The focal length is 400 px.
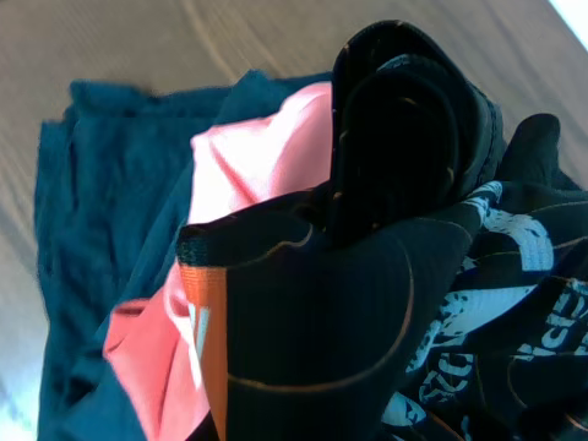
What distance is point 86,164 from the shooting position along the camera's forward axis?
9.75 inches

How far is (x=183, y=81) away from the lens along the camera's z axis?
309 millimetres

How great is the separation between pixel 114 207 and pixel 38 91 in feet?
0.374

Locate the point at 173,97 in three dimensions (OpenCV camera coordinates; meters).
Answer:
(-0.091, -0.093, 0.299)

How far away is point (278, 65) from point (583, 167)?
0.315 metres

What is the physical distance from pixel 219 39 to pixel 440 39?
21.0 centimetres

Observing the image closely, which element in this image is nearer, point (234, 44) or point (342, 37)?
point (234, 44)

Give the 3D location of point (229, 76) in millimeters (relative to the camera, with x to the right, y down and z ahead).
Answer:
(-52, -116, 320)

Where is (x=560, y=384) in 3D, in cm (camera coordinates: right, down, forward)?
(5.0, 3.1, 7.5)

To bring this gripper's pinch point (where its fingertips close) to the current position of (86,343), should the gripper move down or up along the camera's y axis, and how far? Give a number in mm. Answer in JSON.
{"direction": "down", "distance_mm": 40}

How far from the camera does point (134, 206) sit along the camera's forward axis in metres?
0.254

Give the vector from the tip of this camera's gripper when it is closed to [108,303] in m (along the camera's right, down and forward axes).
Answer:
(-0.112, 0.017, 0.146)

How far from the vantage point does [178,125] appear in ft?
0.901

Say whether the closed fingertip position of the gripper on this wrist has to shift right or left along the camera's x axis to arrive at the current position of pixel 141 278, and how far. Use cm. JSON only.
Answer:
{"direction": "left", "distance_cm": 9.1}

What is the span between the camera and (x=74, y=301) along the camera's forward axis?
239 millimetres

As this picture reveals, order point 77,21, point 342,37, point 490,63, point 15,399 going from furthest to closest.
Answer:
point 490,63, point 342,37, point 77,21, point 15,399

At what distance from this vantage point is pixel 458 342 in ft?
0.262

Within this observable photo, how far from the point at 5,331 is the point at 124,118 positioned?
15.6 centimetres

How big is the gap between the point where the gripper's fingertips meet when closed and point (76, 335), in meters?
0.194

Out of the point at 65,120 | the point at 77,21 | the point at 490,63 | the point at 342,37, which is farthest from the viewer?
the point at 490,63

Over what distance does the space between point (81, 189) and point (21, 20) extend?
151 mm

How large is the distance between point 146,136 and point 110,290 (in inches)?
4.04

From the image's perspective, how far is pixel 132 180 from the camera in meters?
0.255

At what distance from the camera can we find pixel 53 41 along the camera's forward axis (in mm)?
291

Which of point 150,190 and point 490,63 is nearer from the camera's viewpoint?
point 150,190

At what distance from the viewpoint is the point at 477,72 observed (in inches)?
15.14
